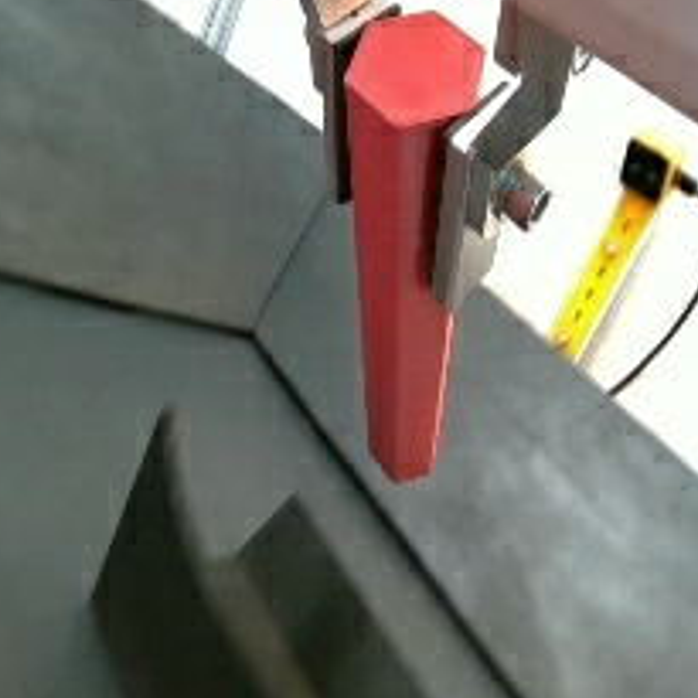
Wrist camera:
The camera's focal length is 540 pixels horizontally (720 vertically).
Range to the point at [454, 366]? Measure in m. Leave out the unit.
Answer:
0.473
Range to the point at [440, 546]? Measure in m. Leave out the unit.
Answer:
0.390
Range to the point at [260, 539]? Measure in m. Leave out the unit.
Answer:
0.292
Range to the point at [488, 440]? Measure in m. Leave out the unit.
Answer:
0.431
